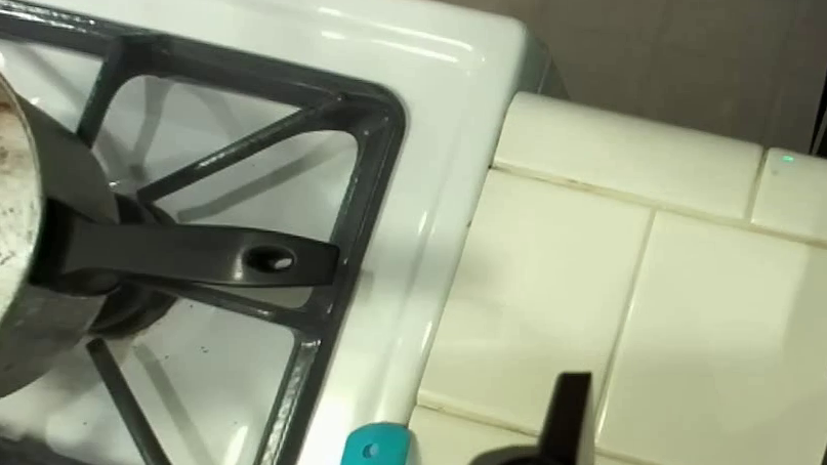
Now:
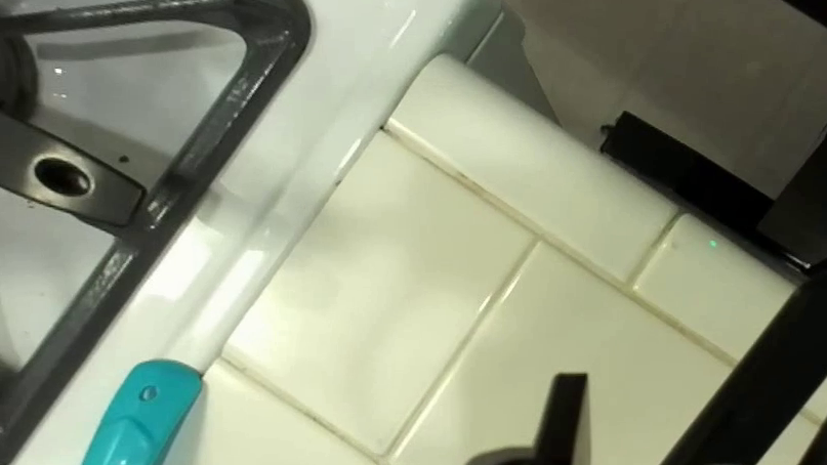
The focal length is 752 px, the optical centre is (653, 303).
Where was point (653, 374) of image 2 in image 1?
[797, 288]
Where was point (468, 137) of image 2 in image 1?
[565, 148]
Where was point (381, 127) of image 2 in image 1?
[490, 166]
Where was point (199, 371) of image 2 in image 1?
[402, 423]
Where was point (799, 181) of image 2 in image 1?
hidden
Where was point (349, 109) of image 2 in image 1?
[458, 161]
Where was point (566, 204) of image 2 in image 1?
[667, 173]
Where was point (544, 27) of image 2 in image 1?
hidden
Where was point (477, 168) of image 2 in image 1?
[581, 171]
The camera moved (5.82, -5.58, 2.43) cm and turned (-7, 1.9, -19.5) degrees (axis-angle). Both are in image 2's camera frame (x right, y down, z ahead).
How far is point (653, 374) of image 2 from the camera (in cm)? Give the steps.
Match in image 1: (797, 288)
Lens distortion: small
Corrected for the turn = (797, 288) rotated by (7, -1.9, 19.5) degrees = (785, 243)
Shift in x = 785 - 653 = 132 px
Pixels from centre = 785 - 653 = 132 px
Depth = (focal length · move right - pixels from centre · move ahead) / shift = (752 · 5.82 - 132 · 2.43) / 132 = (4376.64 - 320.76) / 132 = 4055.88 / 132 = 30.7 cm
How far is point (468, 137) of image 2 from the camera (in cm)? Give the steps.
Match in image 1: (565, 148)
Lens distortion: small
Corrected for the turn = (565, 148) rotated by (7, -1.9, 19.5) degrees = (612, 24)
Shift in x = 612 - 468 = 144 px
Pixels from centre = 612 - 653 = -41 px
Depth = (focal length · move right - pixels from centre · move ahead) / shift = (752 · 5.82 - (-41) · 2.43) / 144 = (4376.64 - (-99.63)) / 144 = 4476.27 / 144 = 31.1 cm
